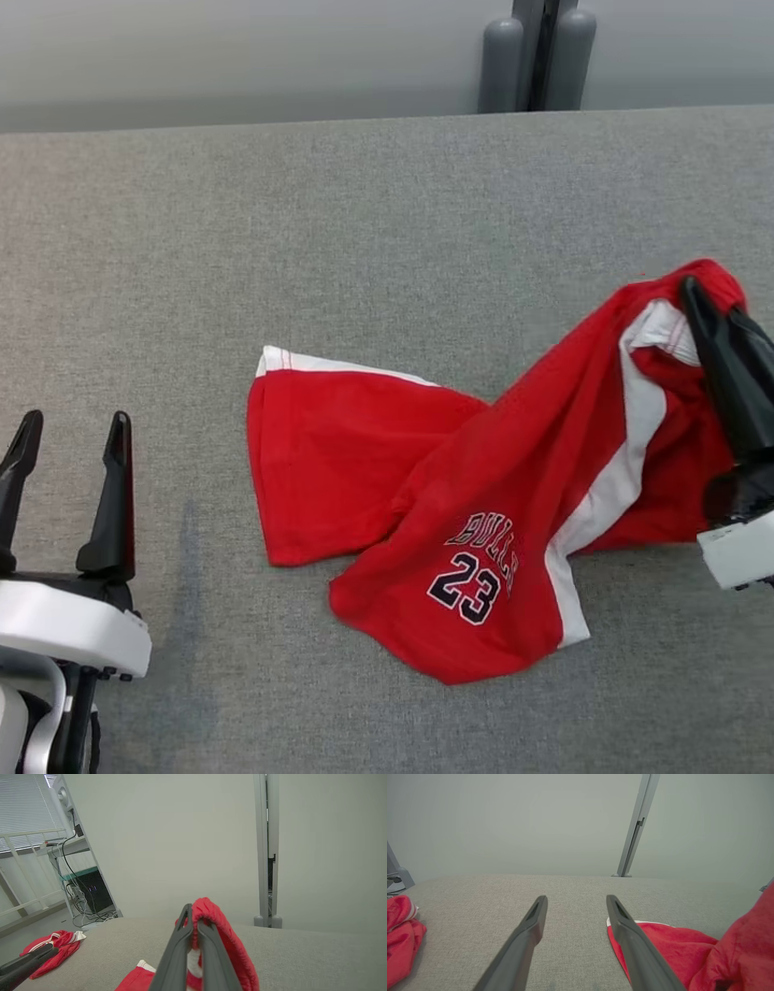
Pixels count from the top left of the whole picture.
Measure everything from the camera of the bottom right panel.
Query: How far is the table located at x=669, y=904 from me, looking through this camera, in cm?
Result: Roughly 31.8 cm from the viewpoint.
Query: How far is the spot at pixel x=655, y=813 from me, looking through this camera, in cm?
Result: Roughly 61.6 cm from the viewpoint.
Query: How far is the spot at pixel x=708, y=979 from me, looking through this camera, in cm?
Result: Roughly 15.4 cm from the viewpoint.
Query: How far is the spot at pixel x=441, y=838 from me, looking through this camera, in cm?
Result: Roughly 55.6 cm from the viewpoint.
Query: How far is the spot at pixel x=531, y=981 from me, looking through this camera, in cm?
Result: Roughly 16.4 cm from the viewpoint.
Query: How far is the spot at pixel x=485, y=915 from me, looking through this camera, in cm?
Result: Roughly 24.3 cm from the viewpoint.
